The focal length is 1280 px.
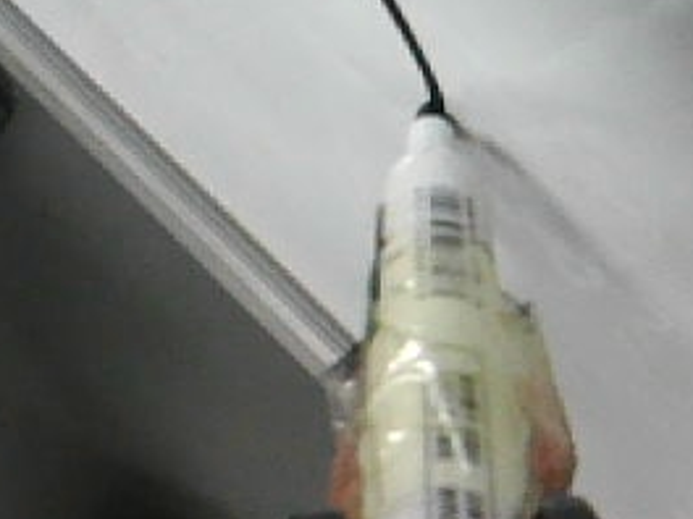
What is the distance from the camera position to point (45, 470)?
1202mm

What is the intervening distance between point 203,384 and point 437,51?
101.8 centimetres

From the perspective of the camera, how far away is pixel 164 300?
3.918ft

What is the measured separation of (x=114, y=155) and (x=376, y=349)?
0.521 feet

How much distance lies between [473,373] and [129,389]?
109.0cm

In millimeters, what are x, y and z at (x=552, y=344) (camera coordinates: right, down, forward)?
(31, 13, 194)

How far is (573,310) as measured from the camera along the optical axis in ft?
0.605

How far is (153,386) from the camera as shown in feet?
3.888

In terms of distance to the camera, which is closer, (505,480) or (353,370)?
(505,480)

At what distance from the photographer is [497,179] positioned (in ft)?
0.588

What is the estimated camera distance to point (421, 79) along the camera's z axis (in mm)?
180

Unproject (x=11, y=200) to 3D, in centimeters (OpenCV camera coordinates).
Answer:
(-31.6, -5.6, 125.3)

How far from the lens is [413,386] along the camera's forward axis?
0.125m

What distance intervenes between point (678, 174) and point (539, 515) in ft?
0.176

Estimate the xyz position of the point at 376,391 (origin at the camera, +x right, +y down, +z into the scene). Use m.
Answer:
(0.003, 0.013, 0.129)

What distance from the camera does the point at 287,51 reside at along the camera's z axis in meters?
0.205

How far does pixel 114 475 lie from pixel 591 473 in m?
1.017

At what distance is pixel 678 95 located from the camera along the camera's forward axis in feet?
0.457
